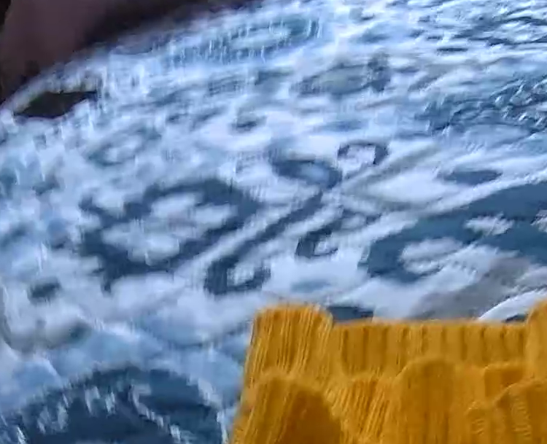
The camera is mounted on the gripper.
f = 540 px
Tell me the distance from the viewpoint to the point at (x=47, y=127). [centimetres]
around 66.2 cm
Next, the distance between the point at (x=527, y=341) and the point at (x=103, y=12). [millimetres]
around 973 mm
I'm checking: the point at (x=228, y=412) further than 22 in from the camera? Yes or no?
no
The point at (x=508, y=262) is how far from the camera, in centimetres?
around 26.6 cm
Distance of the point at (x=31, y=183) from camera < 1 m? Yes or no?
yes
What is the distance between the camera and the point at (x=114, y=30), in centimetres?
around 98.1 cm
